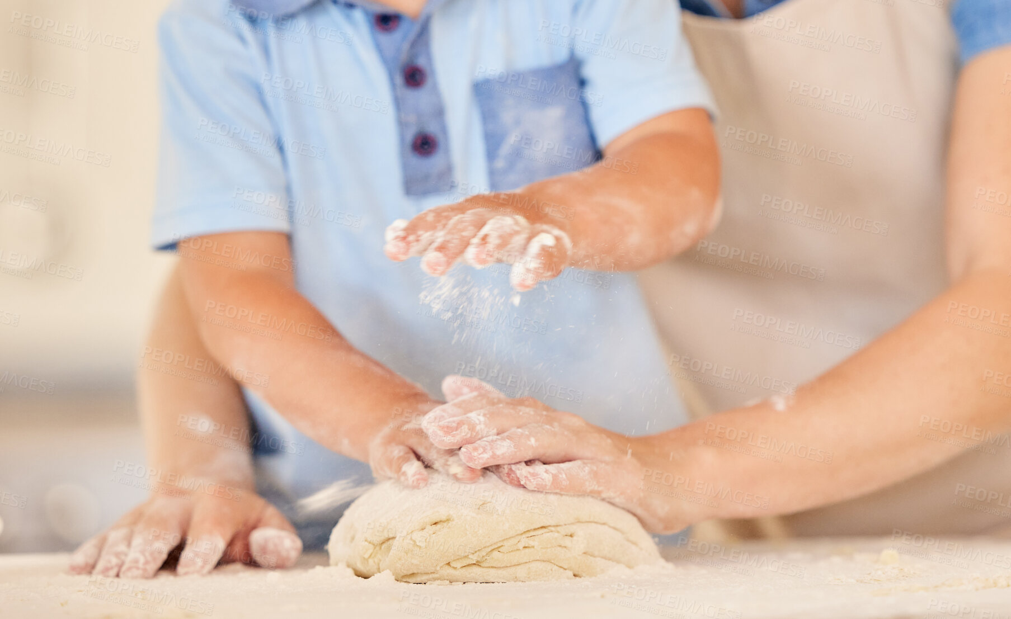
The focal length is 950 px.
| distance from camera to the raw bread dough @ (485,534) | 584mm. |
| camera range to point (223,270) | 770mm. |
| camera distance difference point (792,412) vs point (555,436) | 127mm. |
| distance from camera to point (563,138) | 812mm. |
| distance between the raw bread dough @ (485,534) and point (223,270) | 333mm. |
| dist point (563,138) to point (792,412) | 295mm. |
